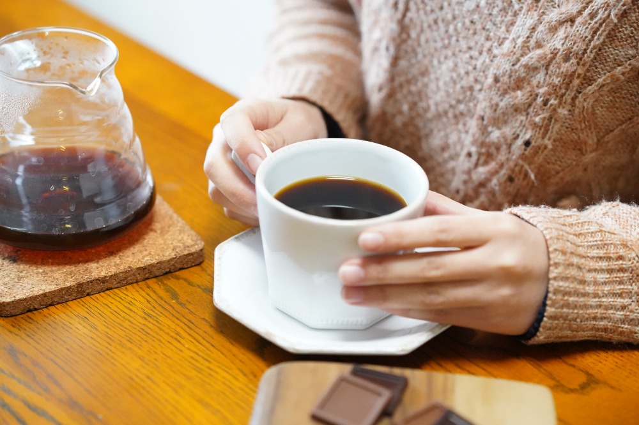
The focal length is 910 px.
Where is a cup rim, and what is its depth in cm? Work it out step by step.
Position in the image: (337, 221)
Endpoints: (255, 177), (427, 193)
Size in the image = sqrt((427 - 255)**2 + (193 - 177)**2) = 173 px
Actual size ~ 8.6 cm
Distance from the camera = focal length * actual size / size in the image = 910 * 8.6 / 173 = 45.2 cm
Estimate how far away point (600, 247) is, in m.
0.497
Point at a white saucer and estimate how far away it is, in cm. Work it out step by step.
Position in the image: (289, 331)
Endpoints: (215, 275), (408, 352)
Size in the image = sqrt((408 - 215)**2 + (352 - 275)**2) = 208 px
Actual size ~ 11.0 cm
Distance from the camera = focal length * actual size / size in the image = 910 * 11.0 / 208 = 48.1 cm
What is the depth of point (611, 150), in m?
0.602
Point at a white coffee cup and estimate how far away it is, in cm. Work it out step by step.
Position in the image: (321, 237)
Endpoints: (293, 317), (357, 140)
Size in the image = sqrt((357 - 293)**2 + (317 - 140)**2) = 188 px
Actual size ~ 9.7 cm
Distance from the camera = focal length * actual size / size in the image = 910 * 9.7 / 188 = 47.0 cm
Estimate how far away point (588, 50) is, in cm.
55.6
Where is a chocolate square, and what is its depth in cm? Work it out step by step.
Position in the image: (384, 382)
Endpoints: (356, 364), (401, 397)
Size in the image = sqrt((401 - 356)**2 + (397 - 364)**2) = 56 px
Actual size ~ 2.6 cm
Distance from the camera = focal length * actual size / size in the image = 910 * 2.6 / 56 = 42.2 cm
